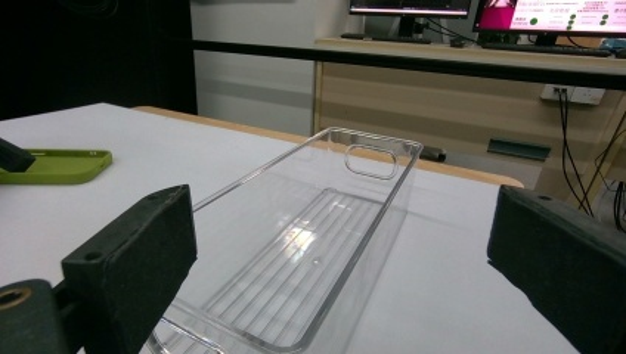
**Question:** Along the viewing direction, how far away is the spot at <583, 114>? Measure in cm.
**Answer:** 115.3

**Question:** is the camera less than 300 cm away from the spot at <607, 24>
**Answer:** Yes.

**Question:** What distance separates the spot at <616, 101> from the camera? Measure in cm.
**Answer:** 109.9

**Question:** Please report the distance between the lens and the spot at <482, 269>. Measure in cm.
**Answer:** 25.4

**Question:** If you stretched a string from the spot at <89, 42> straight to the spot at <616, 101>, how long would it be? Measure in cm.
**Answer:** 204.0

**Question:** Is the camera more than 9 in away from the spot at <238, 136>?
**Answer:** Yes.

